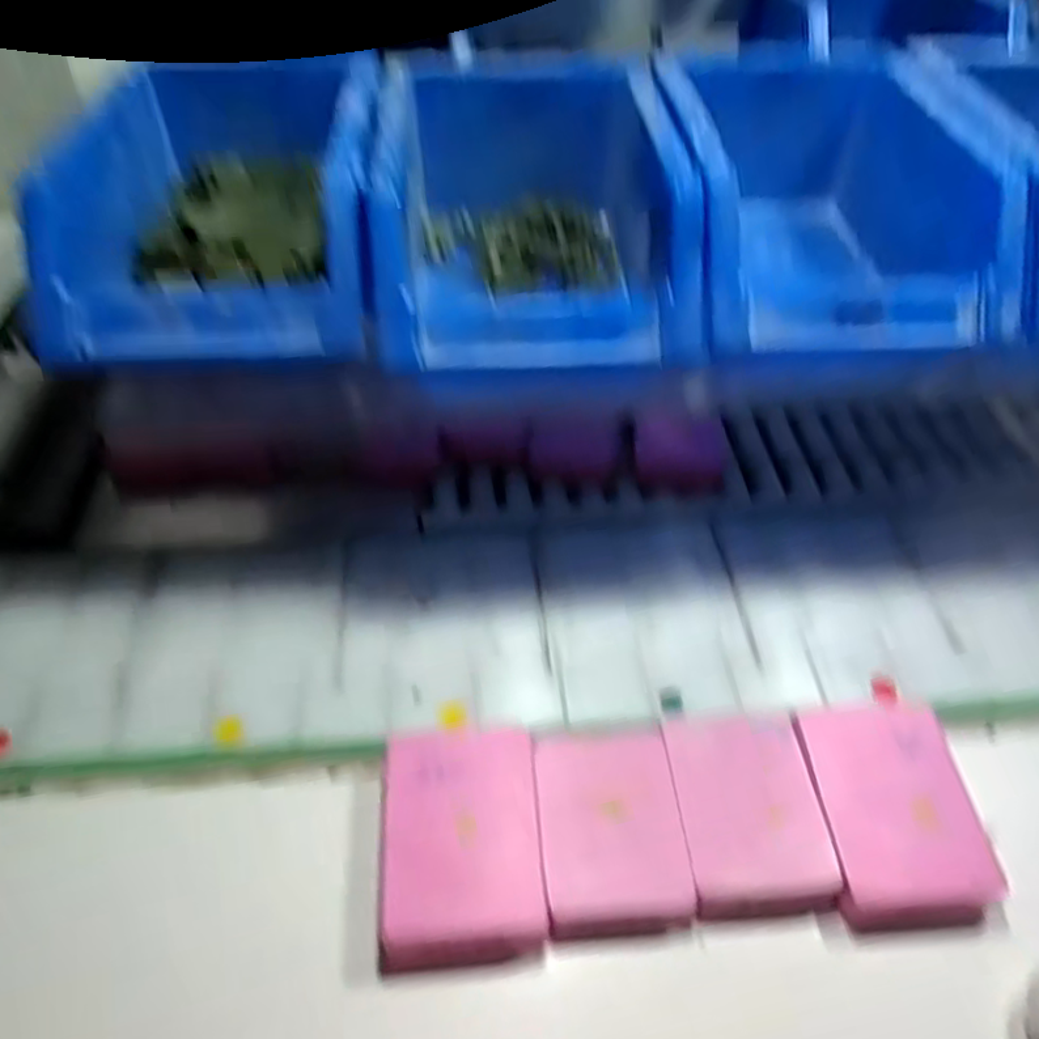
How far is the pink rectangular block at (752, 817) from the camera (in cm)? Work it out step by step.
Endpoints: (736, 715), (777, 915)
Actual size ≈ 8.0 cm
Size in the image = √((777 - 736)² + (915 - 715)²) = 204 px
Focal length ≈ 800 px
Depth = focal length · actual size / size in the image = 800 · 8.0 / 204 = 31.4 cm
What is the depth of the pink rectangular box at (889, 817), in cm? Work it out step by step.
Endpoints: (877, 703), (931, 926)
Actual size ≈ 8.9 cm
Size in the image = √((931 - 877)² + (926 - 703)²) = 229 px
Depth = focal length · actual size / size in the image = 800 · 8.9 / 229 = 31.1 cm
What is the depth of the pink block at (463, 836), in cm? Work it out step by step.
Endpoints: (461, 728), (461, 967)
Actual size ≈ 9.1 cm
Size in the image = 967 - 728 = 239 px
Depth = focal length · actual size / size in the image = 800 · 9.1 / 239 = 30.5 cm
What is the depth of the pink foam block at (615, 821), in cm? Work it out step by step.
Endpoints: (605, 731), (626, 934)
Actual size ≈ 7.9 cm
Size in the image = √((626 - 605)² + (934 - 731)²) = 204 px
Depth = focal length · actual size / size in the image = 800 · 7.9 / 204 = 31.0 cm
